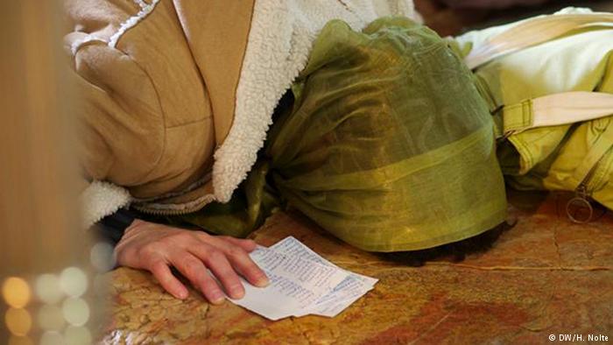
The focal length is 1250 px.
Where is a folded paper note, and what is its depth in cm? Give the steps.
Location: (300, 284)
Endpoints: (243, 280), (372, 287)
Apparent size = √((372 − 243)² + (287 − 280)²) = 129 px
Actual size ≈ 14.5 cm
Depth = focal length × actual size / apparent size = 1250 × 14.5 / 129 = 140.5 cm
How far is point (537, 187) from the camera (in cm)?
161.8
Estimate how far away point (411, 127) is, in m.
1.431
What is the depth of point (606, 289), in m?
1.389
